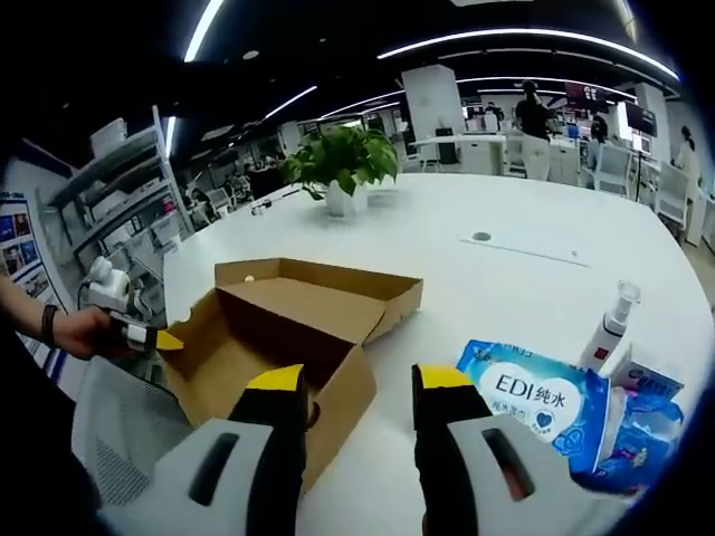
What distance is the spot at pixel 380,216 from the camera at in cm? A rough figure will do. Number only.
68
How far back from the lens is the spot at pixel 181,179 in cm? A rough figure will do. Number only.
427
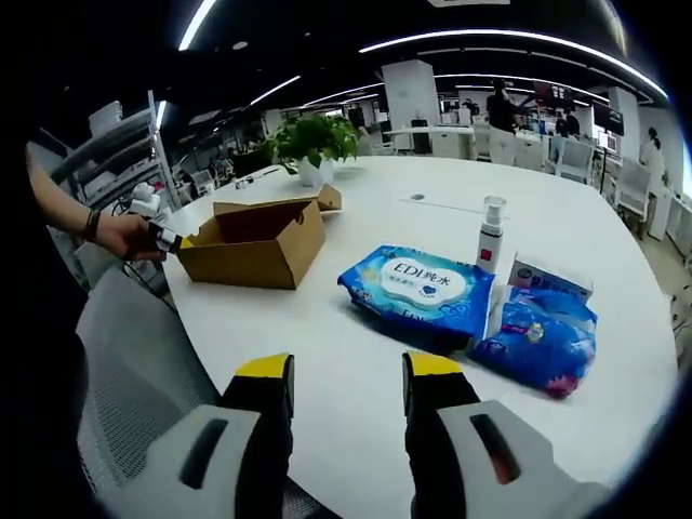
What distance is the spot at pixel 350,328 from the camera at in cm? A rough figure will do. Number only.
27
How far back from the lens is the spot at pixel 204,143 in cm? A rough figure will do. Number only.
444
